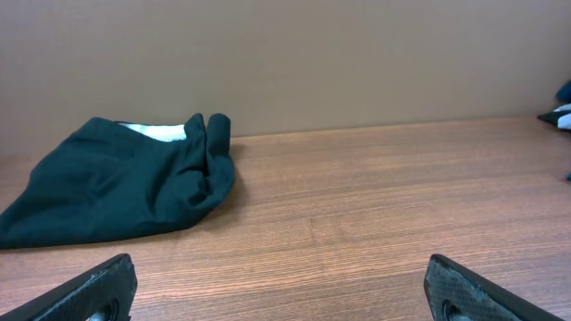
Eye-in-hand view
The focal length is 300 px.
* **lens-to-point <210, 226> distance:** 0.382 m
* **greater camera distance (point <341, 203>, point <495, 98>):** Point <495, 98>
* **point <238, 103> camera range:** 0.592 m
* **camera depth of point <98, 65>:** 0.520 m
